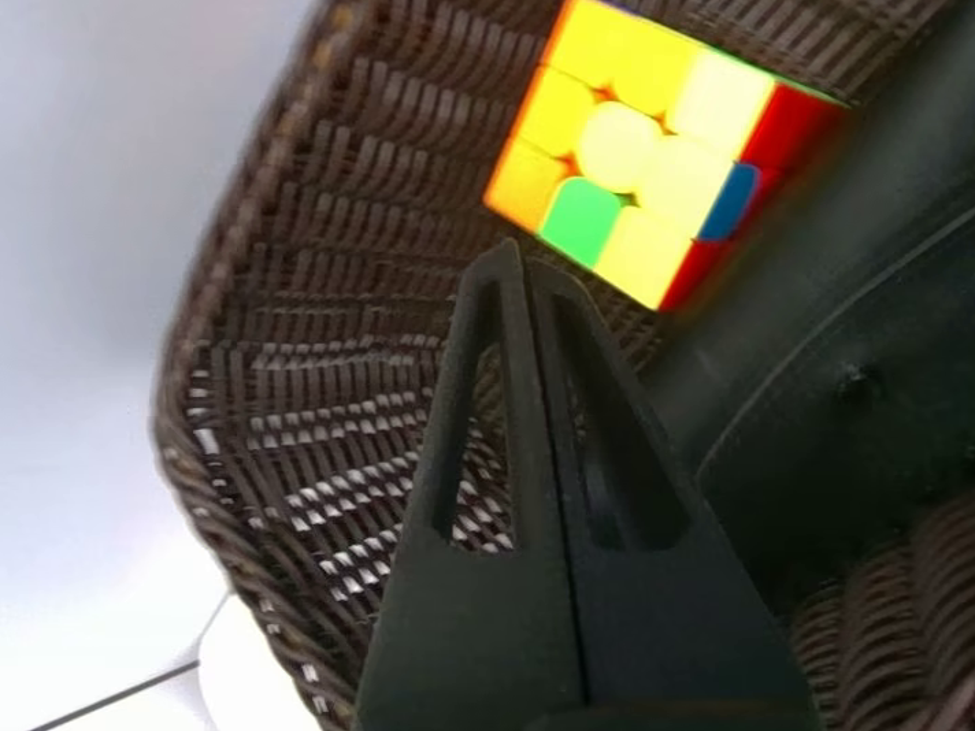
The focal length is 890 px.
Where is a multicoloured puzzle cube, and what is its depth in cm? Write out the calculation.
Position in the image: (659, 137)
Opposite edges: (603, 278), (707, 46)
Size in the image = √((707 - 603)² + (278 - 46)²) = 254 px
Physical size ≈ 5.4 cm
Distance = focal length × physical size / size in the image = 890 × 5.4 / 254 = 18.9 cm
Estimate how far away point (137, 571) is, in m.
0.370
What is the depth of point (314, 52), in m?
0.216
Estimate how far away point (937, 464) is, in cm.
18.3
